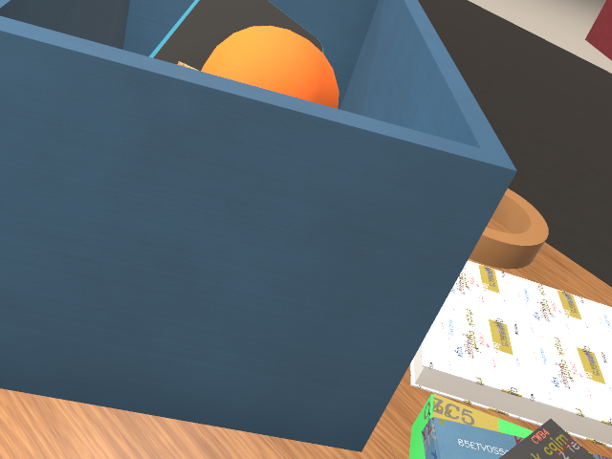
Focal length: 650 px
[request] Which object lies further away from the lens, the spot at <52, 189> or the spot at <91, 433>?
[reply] the spot at <91, 433>
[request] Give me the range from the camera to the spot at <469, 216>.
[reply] approximately 25.0 cm
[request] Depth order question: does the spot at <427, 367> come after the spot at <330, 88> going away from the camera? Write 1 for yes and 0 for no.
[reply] 1
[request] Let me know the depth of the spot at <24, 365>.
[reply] approximately 29.1 cm
